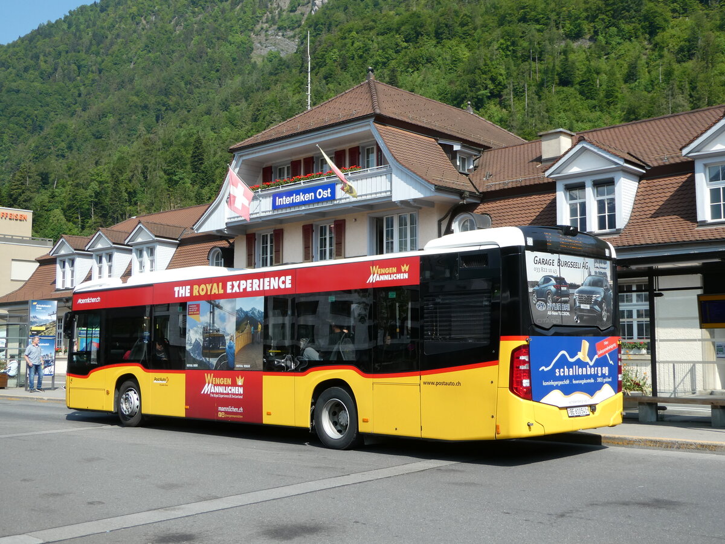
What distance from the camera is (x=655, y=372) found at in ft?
49.0

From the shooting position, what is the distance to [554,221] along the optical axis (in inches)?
886

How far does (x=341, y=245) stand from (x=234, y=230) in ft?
17.1

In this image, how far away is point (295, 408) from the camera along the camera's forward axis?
13.2 meters

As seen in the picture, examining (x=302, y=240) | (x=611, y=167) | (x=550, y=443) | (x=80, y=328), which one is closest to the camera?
(x=550, y=443)

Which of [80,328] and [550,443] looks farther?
[80,328]

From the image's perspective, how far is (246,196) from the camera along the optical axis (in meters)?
28.5

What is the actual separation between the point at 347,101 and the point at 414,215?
584cm

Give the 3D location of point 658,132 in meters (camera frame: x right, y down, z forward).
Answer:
(8.78, -4.14, 23.67)

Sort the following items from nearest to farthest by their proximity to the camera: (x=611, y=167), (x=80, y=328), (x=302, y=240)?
(x=80, y=328), (x=611, y=167), (x=302, y=240)

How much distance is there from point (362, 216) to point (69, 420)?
12.2m

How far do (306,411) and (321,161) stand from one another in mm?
17069

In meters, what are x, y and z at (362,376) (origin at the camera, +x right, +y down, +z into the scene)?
(0.00, 1.60, 12.23)

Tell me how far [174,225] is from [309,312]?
87.5 ft

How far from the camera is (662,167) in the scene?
2117 cm

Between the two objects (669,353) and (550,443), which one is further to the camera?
(669,353)

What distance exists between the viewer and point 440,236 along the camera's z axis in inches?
993

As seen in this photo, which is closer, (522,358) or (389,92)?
(522,358)

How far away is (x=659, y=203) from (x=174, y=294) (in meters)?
12.7

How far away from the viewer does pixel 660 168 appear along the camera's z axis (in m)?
21.2

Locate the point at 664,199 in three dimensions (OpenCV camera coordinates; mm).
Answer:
(7837, -1891, 20703)

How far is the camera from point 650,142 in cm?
2317

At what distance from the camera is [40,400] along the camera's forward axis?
80.8ft
